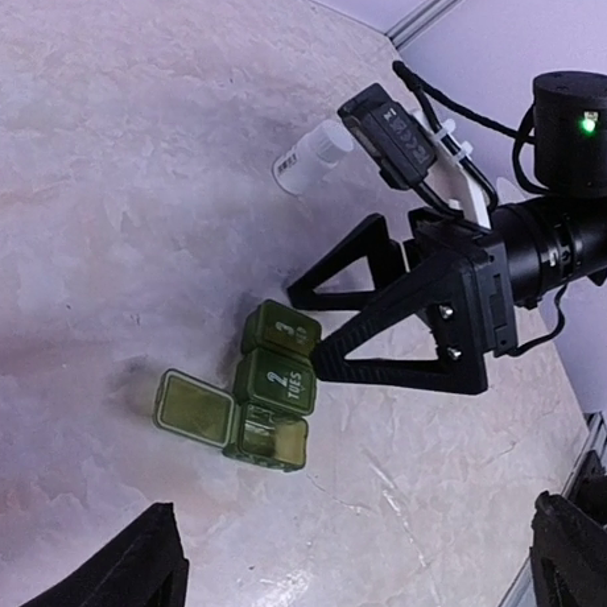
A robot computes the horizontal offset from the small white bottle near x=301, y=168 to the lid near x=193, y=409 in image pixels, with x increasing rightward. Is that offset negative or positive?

Negative.

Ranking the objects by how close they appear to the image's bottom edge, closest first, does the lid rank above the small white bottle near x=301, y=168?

Yes.

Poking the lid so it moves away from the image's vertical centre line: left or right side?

Right.

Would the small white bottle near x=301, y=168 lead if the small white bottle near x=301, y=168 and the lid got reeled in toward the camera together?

No.

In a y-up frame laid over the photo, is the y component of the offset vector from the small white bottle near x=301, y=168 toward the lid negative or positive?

Negative.

